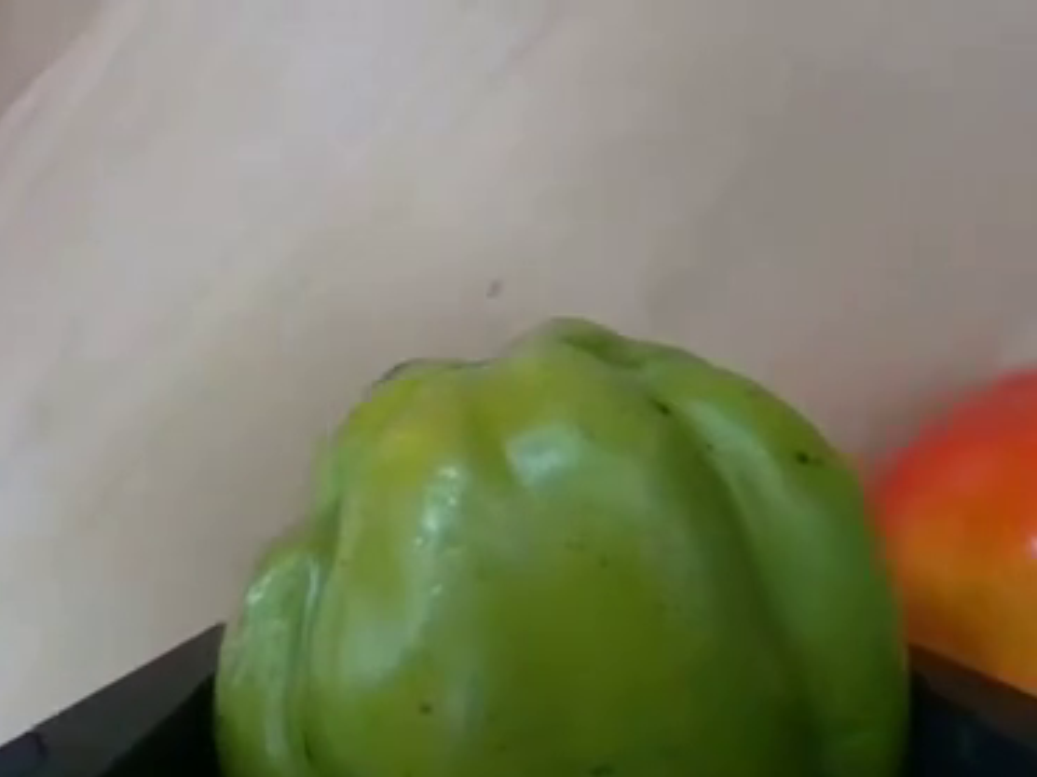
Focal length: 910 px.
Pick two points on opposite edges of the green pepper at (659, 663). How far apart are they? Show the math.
Actual size ~ 6.5 cm
Edges: (219, 663), (907, 663)
Size in pixels = 907 - 219 = 688 px
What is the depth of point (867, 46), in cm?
14.3
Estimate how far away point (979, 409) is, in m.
0.126
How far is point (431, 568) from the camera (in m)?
0.075
